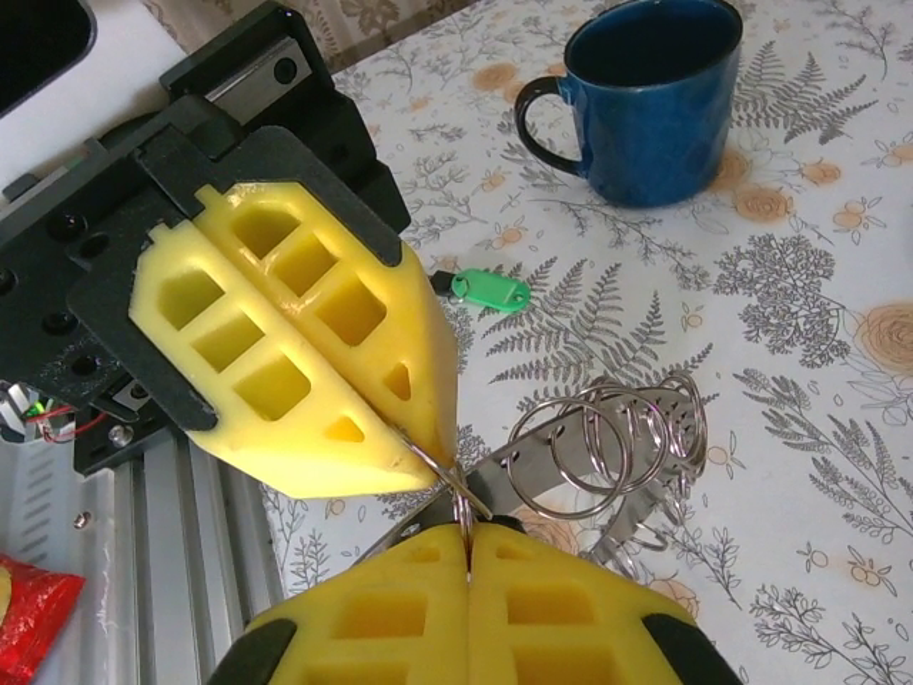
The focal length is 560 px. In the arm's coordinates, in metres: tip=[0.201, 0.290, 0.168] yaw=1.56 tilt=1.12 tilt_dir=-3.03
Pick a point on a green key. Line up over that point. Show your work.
Green key: pixel (485, 290)
Spot straight below the gripper: (569, 675)
Gap right in the image: about -0.021 m
Gap up in the image: about 0.196 m
Image right, in the arm's axes = (cos(yaw), sin(yaw)) = (cos(1.56), sin(1.56)) = (0.011, 1.000)
Image up, in the arm's axes = (-sin(yaw), cos(yaw)) = (-1.000, 0.011)
Move = gap right * image right + gap up * image up = -0.021 * (0.011, 1.000) + 0.196 * (-1.000, 0.011) = (-0.196, -0.019) m
New position = tip + move = (0.201, 0.290) + (-0.196, -0.019) = (0.005, 0.271) m
Length of the move = sqrt((-0.196)^2 + (-0.019)^2) = 0.197 m
Lined up before the move (within 0.02 m)? 0.197 >= 0.02, so no
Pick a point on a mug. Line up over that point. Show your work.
Mug: pixel (649, 100)
Spot straight below the gripper: (569, 675)
Gap right in the image: about 0.080 m
Gap up in the image: about 0.228 m
Image right, in the arm's axes = (cos(yaw), sin(yaw)) = (cos(1.56), sin(1.56)) = (0.011, 1.000)
Image up, in the arm's axes = (-sin(yaw), cos(yaw)) = (-1.000, 0.011)
Move = gap right * image right + gap up * image up = 0.080 * (0.011, 1.000) + 0.228 * (-1.000, 0.011) = (-0.227, 0.083) m
New position = tip + move = (0.201, 0.290) + (-0.227, 0.083) = (-0.026, 0.373) m
Length of the move = sqrt((-0.227)^2 + 0.083^2) = 0.242 m
Lined up before the move (within 0.02 m)? 0.242 >= 0.02, so no
